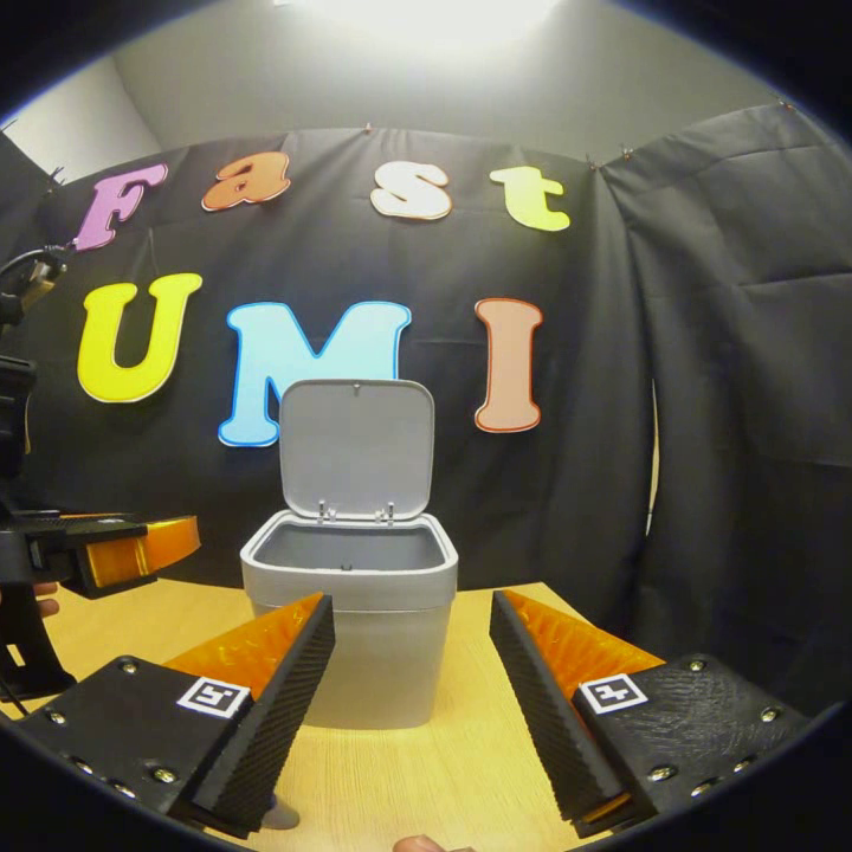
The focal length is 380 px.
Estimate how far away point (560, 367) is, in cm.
74.3
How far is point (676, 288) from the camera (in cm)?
60.3
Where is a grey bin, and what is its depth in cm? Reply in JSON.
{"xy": [362, 548], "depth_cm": 45.5}
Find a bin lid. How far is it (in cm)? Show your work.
Location: (356, 421)
Opposite edges: (279, 449), (432, 449)
Span in the image = 432 - 279 = 153 px
Physical span ≈ 18.7 cm
Distance = focal length · physical span / span in the image = 380 · 18.7 / 153 = 46.4 cm
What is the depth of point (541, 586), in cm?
73.2
